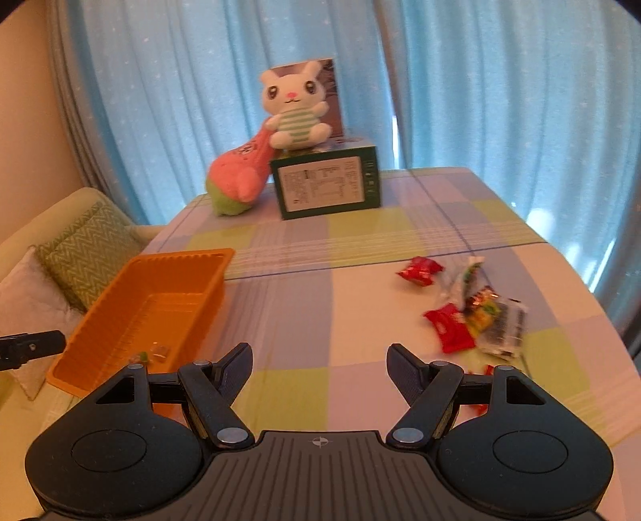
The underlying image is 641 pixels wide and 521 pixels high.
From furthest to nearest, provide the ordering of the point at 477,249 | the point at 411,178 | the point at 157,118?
the point at 157,118 → the point at 411,178 → the point at 477,249

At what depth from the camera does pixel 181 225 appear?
0.68 m

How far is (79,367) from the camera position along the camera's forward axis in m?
0.31

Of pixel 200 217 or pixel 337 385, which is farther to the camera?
pixel 200 217

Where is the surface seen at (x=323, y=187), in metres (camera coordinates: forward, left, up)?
(0.562, -0.007, 0.173)

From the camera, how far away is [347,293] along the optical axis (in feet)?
1.33

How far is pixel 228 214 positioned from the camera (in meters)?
0.66

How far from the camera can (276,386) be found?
30.8 cm

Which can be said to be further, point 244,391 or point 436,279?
point 436,279

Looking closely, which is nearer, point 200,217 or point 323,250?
point 323,250

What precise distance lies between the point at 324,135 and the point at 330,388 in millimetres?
441

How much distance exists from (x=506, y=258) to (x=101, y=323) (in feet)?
2.08

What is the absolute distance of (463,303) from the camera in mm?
325

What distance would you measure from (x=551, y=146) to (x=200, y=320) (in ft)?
3.21

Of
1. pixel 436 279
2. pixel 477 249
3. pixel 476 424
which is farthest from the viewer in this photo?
pixel 477 249

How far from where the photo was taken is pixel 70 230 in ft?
3.02

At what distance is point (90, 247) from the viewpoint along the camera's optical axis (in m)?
0.94

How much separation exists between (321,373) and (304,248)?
0.24m

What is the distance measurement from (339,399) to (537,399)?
24.3 cm

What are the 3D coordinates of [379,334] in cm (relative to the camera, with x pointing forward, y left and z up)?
(34.3, -6.9, -6.6)

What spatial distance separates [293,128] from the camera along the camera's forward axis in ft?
1.69

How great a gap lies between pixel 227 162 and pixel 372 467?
676mm

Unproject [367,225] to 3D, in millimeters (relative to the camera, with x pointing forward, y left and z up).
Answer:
(536, -86, 94)
